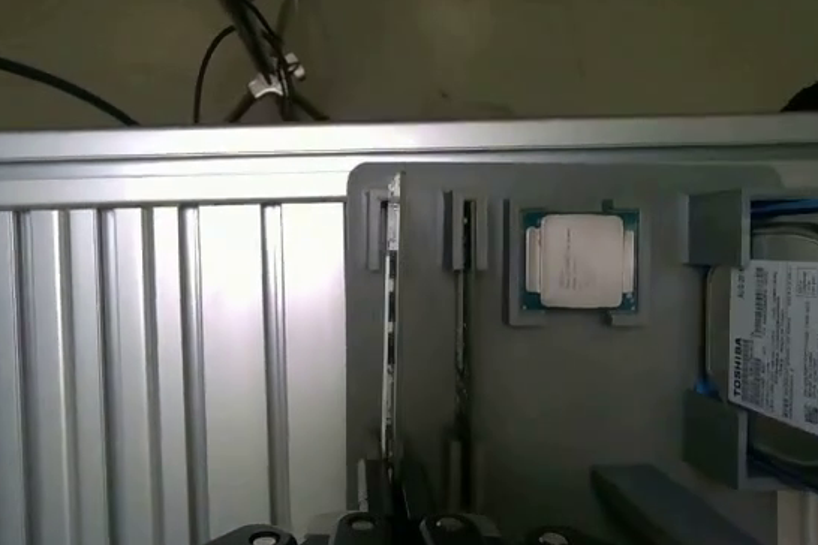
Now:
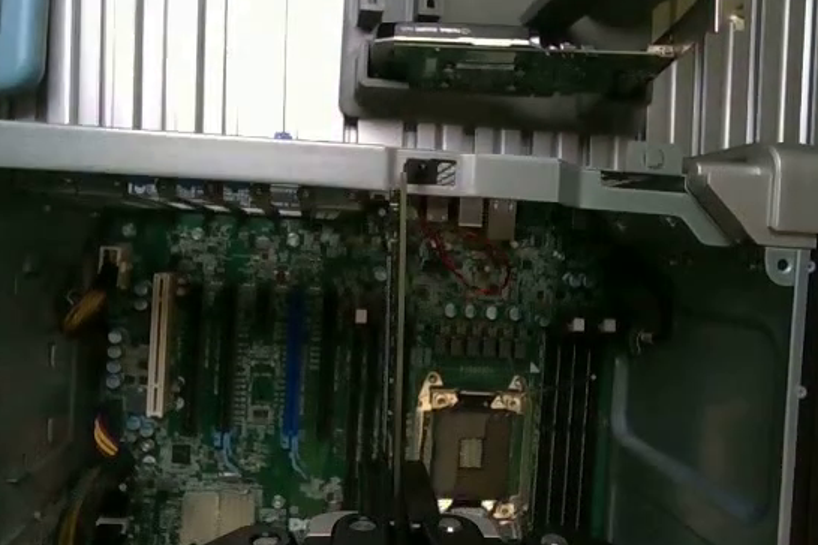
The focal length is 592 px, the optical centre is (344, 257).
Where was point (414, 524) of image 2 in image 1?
on the gripper
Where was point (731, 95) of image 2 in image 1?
out of view
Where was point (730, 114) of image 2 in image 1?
out of view
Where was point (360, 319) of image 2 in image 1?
out of view
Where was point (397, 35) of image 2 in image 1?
out of view
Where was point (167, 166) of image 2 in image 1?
out of view
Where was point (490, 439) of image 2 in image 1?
out of view
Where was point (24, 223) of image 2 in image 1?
out of view
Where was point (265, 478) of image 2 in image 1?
out of view
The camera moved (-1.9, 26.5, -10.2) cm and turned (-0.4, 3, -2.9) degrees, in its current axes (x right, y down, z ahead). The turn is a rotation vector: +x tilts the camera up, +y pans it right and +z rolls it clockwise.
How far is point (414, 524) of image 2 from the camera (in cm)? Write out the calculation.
Match in image 1: it moves with the camera, so can't triangulate
Depth by eye ~ 11.2 cm
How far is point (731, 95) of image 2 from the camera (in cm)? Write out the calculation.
Match in image 1: out of view, so can't triangulate
Depth by eye ~ 40.7 cm
